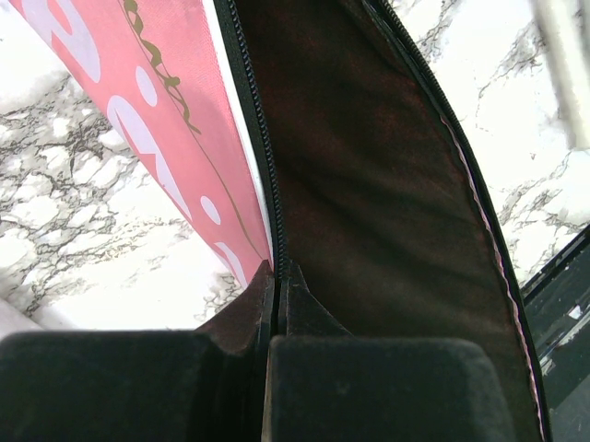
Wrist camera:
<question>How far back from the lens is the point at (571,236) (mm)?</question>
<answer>397 millimetres</answer>
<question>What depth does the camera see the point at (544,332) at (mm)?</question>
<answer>402 millimetres</answer>
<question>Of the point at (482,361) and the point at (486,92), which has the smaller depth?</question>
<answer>the point at (482,361)</answer>
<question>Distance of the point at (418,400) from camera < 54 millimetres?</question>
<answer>yes</answer>
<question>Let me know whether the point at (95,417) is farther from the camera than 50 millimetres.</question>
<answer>no</answer>
